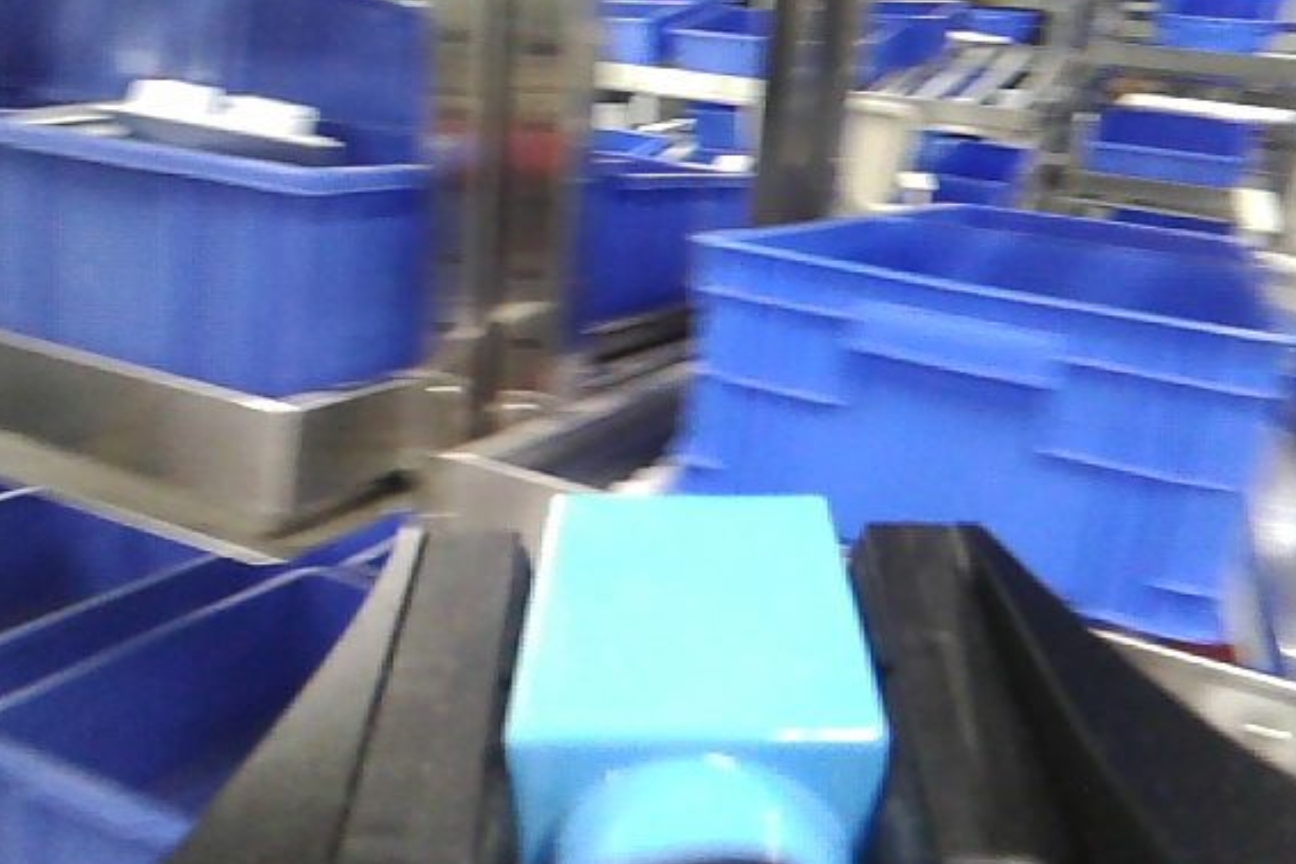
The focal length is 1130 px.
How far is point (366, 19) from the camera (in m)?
1.048
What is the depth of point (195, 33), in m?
1.036
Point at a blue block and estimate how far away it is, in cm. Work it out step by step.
Position in the image: (698, 716)
Endpoints: (513, 691), (876, 691)
Span in the image = 876 - 513 = 363 px
Actual span: about 2.9 cm
Depth = focal length * actual span / span in the image = 1130 * 2.9 / 363 = 9.0 cm
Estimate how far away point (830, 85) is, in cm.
118.0
